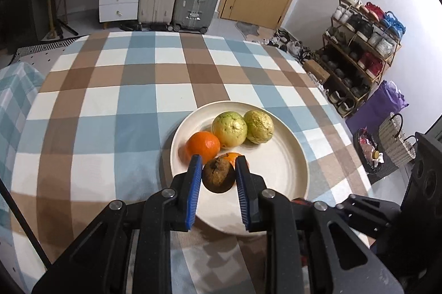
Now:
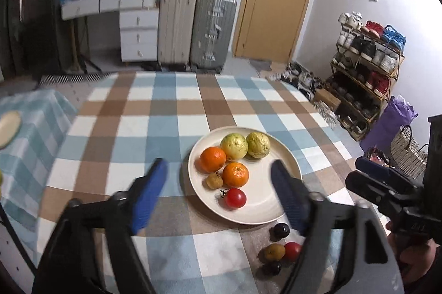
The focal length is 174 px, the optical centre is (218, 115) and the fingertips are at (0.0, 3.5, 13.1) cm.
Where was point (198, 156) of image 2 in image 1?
[183, 142]
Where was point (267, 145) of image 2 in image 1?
[271, 129]
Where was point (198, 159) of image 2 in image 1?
[183, 146]
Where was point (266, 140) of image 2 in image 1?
[270, 122]
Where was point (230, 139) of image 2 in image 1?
[226, 121]
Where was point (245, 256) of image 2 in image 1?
[245, 271]
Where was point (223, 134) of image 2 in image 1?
[214, 111]
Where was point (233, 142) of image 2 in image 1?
[230, 125]
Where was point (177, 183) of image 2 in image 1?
[156, 181]
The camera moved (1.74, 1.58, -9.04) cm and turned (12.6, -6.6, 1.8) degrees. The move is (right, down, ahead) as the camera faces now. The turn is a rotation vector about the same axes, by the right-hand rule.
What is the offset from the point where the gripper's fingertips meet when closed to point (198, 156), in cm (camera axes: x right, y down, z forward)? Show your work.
Match in image 1: (183, 142)
Lens distortion: small
Corrected for the turn = (183, 142) rotated by (-12.6, 6.6, -1.8) degrees = (204, 183)
Parallax in y = 183 - 156 = 27 px
Pixels from centre = 183 - 115 = 68 px
Depth = (focal length * move down - pixels from centre * move ahead) / parallax = (174 * 1.58 - 68 * (-9.04)) / 27 = (274.92 - (-614.72)) / 27 = 889.64 / 27 = 32.9 cm
Right of the camera: about -3.9 cm
Down from the camera: about 8.0 cm
From the fingertips = (right, down, depth) - fingertips = (-3.9, 8.0, 32.9) - (0.0, 3.5, 13.1) = (-3.9, 4.5, 19.8) cm
Between the fingers? no
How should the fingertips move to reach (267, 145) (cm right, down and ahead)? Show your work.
Match in image 1: (271, 129)
Lens distortion: small
Corrected for the turn = (271, 129) rotated by (-12.6, 6.6, -1.8) degrees = (298, 168)
Parallax in x = 298 - 267 = 31 px
Pixels from centre = 298 - 218 = 80 px
Depth = (focal length * move right - pixels from centre * move ahead) / parallax = (174 * 1.74 - 80 * (-9.04)) / 31 = (302.76 - (-723.2)) / 31 = 1025.96 / 31 = 33.1 cm
Right of the camera: about 9.7 cm
Down from the camera: about 6.0 cm
From the fingertips = (right, down, depth) - fingertips = (9.7, 6.0, 33.1) - (0.0, 3.5, 13.1) = (9.7, 2.5, 20.0) cm
Between the fingers? no
